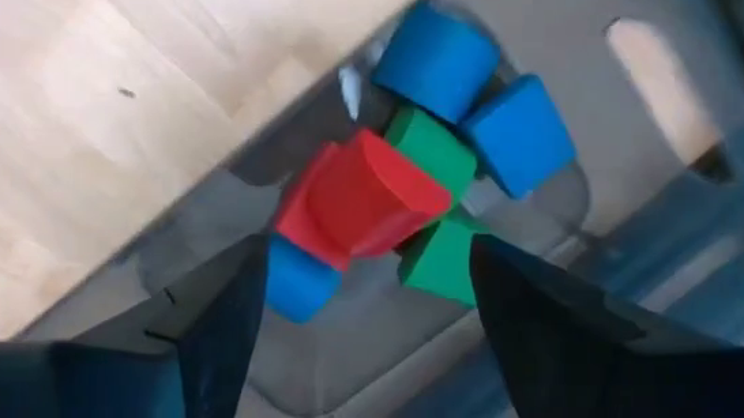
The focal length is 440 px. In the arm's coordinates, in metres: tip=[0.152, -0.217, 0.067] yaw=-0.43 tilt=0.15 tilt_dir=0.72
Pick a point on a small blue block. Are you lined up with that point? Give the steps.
Small blue block: pixel (514, 131)
Going straight down, the gripper lands at: (358, 219)
Offset right in the image ≈ 0.059 m
Offset up in the image ≈ 0.024 m
Image right, in the arm's axes = (cos(yaw), sin(yaw)) = (cos(-0.43), sin(-0.43)) = (0.909, -0.417)
Image up, in the arm's axes = (-sin(yaw), cos(yaw)) = (0.417, 0.909)
Move = offset right * image right + offset up * image up = 0.059 * (0.909, -0.417) + 0.024 * (0.417, 0.909) = (0.064, -0.003) m
Goal = tip + move = (0.152, -0.217) + (0.064, -0.003) = (0.216, -0.220) m
Distance to move = sqrt(0.064^2 + (-0.003)^2) = 0.064 m
Lined up (within 0.02 m)? 0.064 >= 0.02, so no
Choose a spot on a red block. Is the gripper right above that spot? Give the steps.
Red block: pixel (375, 198)
Going straight down, the gripper lands at: (358, 219)
Offset right in the image ≈ 0.004 m
Offset up in the image ≈ 0.007 m
Image right, in the arm's axes = (cos(yaw), sin(yaw)) = (cos(-0.43), sin(-0.43)) = (0.909, -0.417)
Image up, in the arm's axes = (-sin(yaw), cos(yaw)) = (0.417, 0.909)
Move = offset right * image right + offset up * image up = 0.004 * (0.909, -0.417) + 0.007 * (0.417, 0.909) = (0.007, 0.005) m
Goal = tip + move = (0.152, -0.217) + (0.007, 0.005) = (0.159, -0.212) m
Distance to move = sqrt(0.007^2 + 0.005^2) = 0.009 m
Lined up (within 0.02 m)? 0.009 < 0.02, so yes
